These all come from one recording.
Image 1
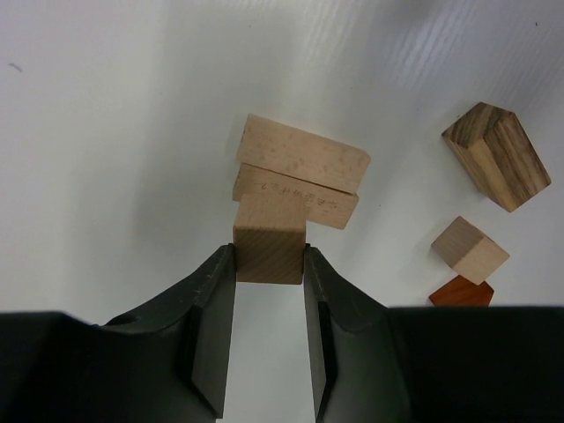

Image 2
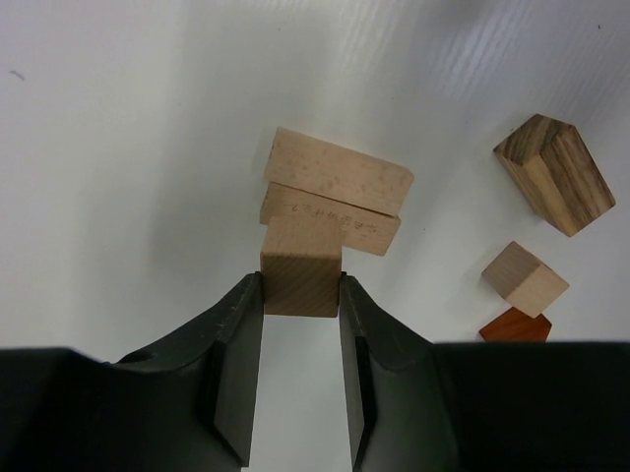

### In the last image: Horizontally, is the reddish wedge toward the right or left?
right

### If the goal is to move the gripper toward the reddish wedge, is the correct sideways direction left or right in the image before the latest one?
right

